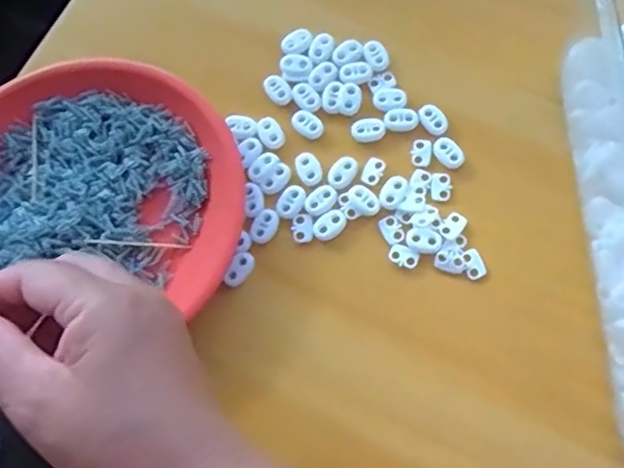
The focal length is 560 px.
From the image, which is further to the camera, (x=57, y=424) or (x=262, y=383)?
(x=262, y=383)

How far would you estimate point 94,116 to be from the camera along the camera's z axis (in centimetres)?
39.5

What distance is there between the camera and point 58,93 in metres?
0.399

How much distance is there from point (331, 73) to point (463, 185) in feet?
0.387

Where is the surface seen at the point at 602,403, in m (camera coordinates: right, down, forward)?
(0.166, 0.097, 0.301)

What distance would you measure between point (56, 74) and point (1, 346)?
0.213 m

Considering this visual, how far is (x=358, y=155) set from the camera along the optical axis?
14.46 inches

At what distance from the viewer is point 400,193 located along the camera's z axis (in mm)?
354

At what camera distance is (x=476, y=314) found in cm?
33.4

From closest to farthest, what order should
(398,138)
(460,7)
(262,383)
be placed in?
(262,383) < (398,138) < (460,7)

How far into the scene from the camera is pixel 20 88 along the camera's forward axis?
39.6 cm

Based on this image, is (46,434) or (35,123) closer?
(46,434)

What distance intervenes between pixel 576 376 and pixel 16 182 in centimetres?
37.3

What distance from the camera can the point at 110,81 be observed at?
391 mm

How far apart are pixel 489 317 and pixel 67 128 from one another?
0.296 metres

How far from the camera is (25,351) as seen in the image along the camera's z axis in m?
0.244

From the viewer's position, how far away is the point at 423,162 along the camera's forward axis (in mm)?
360

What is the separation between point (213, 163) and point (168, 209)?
42mm

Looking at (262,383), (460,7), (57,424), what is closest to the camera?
(57,424)

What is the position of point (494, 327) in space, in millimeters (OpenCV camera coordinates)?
(111, 57, 329)

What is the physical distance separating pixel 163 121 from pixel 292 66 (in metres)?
0.091

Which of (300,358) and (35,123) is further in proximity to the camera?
(35,123)

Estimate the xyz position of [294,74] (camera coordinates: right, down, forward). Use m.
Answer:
(-0.009, -0.108, 0.387)
